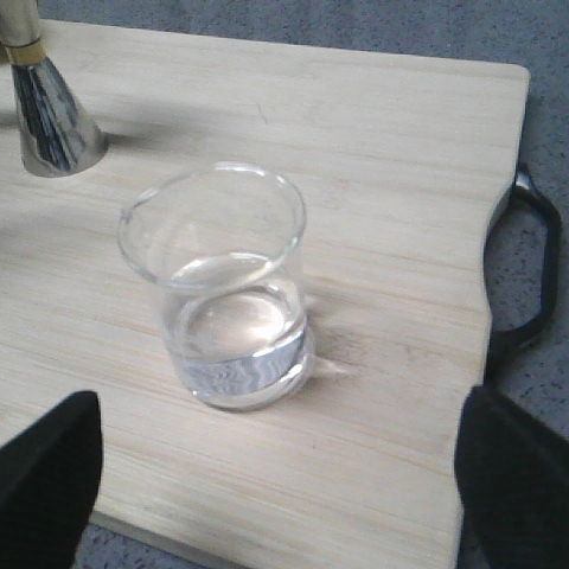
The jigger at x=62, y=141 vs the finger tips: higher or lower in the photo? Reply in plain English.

The jigger at x=62, y=141 is higher in the photo.

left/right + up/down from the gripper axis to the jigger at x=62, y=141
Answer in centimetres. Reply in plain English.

The sideways and vertical offset from the gripper's axis to the jigger at x=62, y=141 is 10.1 centimetres left and 3.3 centimetres up.

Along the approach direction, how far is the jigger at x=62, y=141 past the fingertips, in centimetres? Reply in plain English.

The gripper's remaining advance to be level with the jigger at x=62, y=141 is 17.2 centimetres.

